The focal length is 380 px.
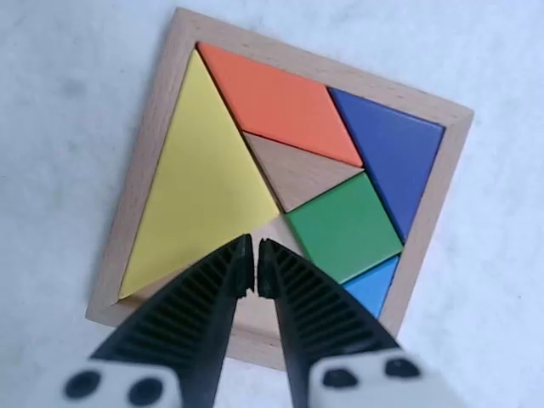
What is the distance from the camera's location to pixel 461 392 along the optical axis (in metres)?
0.165

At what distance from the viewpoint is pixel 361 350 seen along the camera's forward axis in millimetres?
84

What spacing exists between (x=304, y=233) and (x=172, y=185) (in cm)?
5.6

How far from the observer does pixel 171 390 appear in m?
0.072

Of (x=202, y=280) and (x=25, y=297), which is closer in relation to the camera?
(x=202, y=280)

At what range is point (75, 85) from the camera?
155mm

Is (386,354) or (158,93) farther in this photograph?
(158,93)

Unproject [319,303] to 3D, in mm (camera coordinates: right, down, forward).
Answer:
(10, 26, 99)

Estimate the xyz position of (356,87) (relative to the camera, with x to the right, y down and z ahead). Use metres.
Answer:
(0.031, -0.046, 0.153)

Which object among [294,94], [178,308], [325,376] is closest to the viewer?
[325,376]

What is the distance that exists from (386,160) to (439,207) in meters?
0.030

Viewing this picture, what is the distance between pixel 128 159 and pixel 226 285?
0.077 m

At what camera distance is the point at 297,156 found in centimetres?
15.2

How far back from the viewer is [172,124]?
0.151 m

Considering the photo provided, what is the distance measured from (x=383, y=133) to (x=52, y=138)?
13.4 centimetres

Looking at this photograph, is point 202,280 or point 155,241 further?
point 155,241

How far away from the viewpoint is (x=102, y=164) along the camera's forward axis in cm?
15.5

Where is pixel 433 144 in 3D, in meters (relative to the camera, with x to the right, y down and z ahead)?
(0.063, -0.024, 0.156)

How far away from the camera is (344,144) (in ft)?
0.501

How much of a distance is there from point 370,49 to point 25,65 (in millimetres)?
140

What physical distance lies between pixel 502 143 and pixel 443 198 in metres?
0.036

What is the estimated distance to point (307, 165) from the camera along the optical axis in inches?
6.00

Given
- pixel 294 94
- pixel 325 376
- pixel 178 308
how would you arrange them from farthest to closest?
pixel 294 94
pixel 178 308
pixel 325 376
